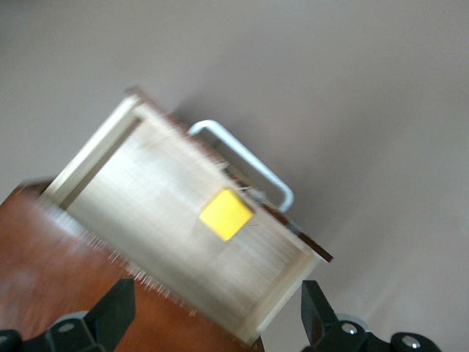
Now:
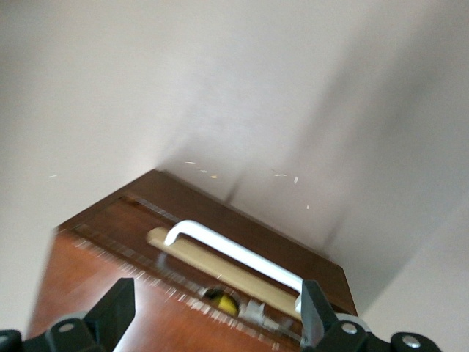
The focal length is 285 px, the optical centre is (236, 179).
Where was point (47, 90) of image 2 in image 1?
[14, 73]
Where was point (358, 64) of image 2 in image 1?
[280, 129]
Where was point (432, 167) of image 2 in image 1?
[317, 212]
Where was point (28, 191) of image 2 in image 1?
out of view
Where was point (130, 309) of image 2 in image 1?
on the gripper
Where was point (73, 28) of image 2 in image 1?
[65, 35]
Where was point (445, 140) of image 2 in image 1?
[327, 195]
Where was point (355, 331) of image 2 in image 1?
on the gripper
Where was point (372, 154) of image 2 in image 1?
[280, 195]
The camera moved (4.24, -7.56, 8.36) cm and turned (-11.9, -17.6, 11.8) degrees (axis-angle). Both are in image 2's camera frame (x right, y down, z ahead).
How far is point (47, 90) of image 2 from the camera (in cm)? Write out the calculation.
Same point in image 1: (14, 73)
Lens distortion: small
Corrected for the turn = (14, 73) rotated by (11.9, 17.6, -11.8) degrees = (99, 62)
Shift in x = 99 - 47 = 52 px
Pixels from centre = 99 - 236 = -137 px
Depth = (focal length * move right - pixels from centre * move ahead) / shift = (285 * 4.24 - (-137) * 8.36) / 52 = (1208.4 - (-1145.32)) / 52 = 2353.72 / 52 = 45.3 cm
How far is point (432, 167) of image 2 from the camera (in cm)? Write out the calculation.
Same point in image 1: (317, 212)
Lens distortion: small
Corrected for the turn = (317, 212) rotated by (11.9, 17.6, -11.8) degrees = (424, 123)
Shift in y = 123 - 167 = -44 px
Pixels from centre = 123 - 179 = -56 px
Depth = (focal length * move down - pixels from centre * move ahead) / shift = (285 * (-7.56) - (-56) * 8.36) / (-44) = (-2154.6 - (-468.16)) / (-44) = -1686.44 / (-44) = 38.3 cm
